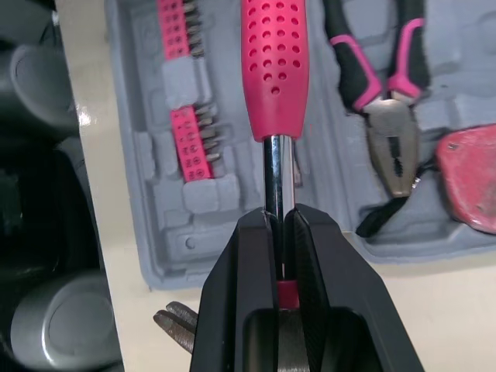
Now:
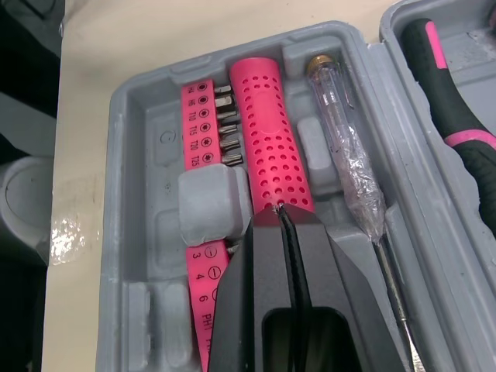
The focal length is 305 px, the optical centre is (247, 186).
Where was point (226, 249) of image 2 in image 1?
[194, 111]
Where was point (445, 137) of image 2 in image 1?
[329, 39]
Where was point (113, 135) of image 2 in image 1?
[111, 33]
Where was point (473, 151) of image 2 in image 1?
[341, 49]
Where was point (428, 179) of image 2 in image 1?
[311, 67]
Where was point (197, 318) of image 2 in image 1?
[179, 150]
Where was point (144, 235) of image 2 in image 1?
[142, 105]
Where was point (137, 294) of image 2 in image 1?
[144, 139]
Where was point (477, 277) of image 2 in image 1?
[326, 122]
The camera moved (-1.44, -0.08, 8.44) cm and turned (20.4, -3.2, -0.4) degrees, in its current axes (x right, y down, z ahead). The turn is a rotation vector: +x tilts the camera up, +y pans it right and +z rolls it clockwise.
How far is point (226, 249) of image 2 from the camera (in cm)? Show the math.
In image 1: (194, 111)
Lens distortion: small
With the camera's turn undone = (194, 111) rotated by (-20.4, 3.2, 0.4) degrees = (213, 221)
Shift in y = 221 − 249 = -28 px
Pixels from centre = 221 − 186 = 35 px
Depth = (focal length × move down − pixels from centre × move ahead) ÷ shift = (305 × (-0.08) − 35 × 8.44) ÷ (-28) = (-24.4 − 295.4) ÷ (-28) = -319.8 ÷ (-28) = 11.4 cm
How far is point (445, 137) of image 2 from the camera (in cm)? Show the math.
In image 1: (329, 39)
Lens distortion: small
With the camera's turn undone = (329, 39) rotated by (-20.4, 3.2, 0.4) degrees = (339, 157)
Shift in x = 339 − 445 = -106 px
Pixels from centre = 339 − 247 = 92 px
Depth = (focal length × move right − pixels from centre × move ahead) ÷ shift = (305 × (-1.44) − 92 × 8.44) ÷ (-106) = (-439.2 − 776.48) ÷ (-106) = -1215.68 ÷ (-106) = 11.5 cm
